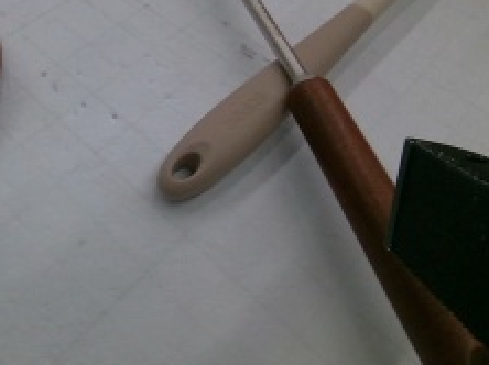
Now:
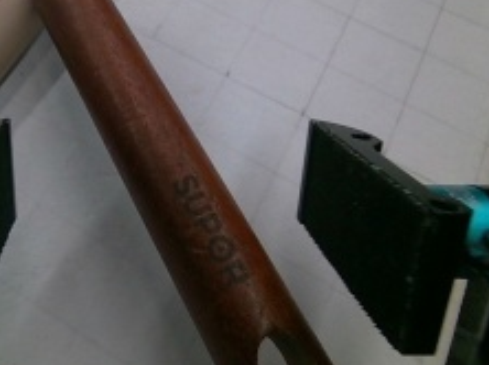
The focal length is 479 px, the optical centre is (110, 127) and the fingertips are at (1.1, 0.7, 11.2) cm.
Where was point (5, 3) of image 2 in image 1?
[268, 103]
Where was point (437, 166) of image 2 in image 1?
out of view
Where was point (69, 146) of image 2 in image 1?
[293, 208]
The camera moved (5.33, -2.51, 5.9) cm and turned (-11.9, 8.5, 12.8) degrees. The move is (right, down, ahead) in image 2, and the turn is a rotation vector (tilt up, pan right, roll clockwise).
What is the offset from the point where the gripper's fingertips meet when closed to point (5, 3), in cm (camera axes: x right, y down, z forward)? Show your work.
Match in image 1: (268, 103)
Lens distortion: small
Corrected for the turn = (268, 103) rotated by (11.9, -8.5, -12.8) degrees = (177, -23)
Shift in x = 177 - 5 = 172 px
Pixels from centre = 177 - 110 = 67 px
Depth = (focal length × move right - pixels from centre × move ahead) / shift = (479 × 5.33 - 67 × 5.9) / 172 = (2553.07 - 395.3) / 172 = 2157.77 / 172 = 12.5 cm
Right of the camera = (x - centre x) × depth / focal length = (5 - 110) × 12.5 / 479 = -2.7 cm
Down from the camera = (y - centre y) × depth / focal length = (3 - 127) × 12.5 / 479 = -3.2 cm
From the fingertips = (right, down, depth) - fingertips = (-2.7, -3.2, 12.5) - (1.1, 0.7, 11.2) = (-3.8, -3.9, 1.3) cm
Would the fingertips close on that exact spot? no
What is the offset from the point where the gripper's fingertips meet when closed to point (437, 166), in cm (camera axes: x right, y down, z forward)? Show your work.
Match in image 1: out of view, so can't triangulate
Depth ≈ 12.9 cm
Right of the camera = (x - centre x) × depth / focal length = (437 - 110) × 12.9 / 479 = 8.8 cm
Down from the camera = (y - centre y) × depth / focal length = (166 - 127) × 12.9 / 479 = 1.1 cm
From the fingertips = (right, down, depth) - fingertips = (8.8, 1.1, 12.9) - (1.1, 0.7, 11.2) = (7.7, 0.4, 1.7) cm
Would the fingertips close on that exact spot? no
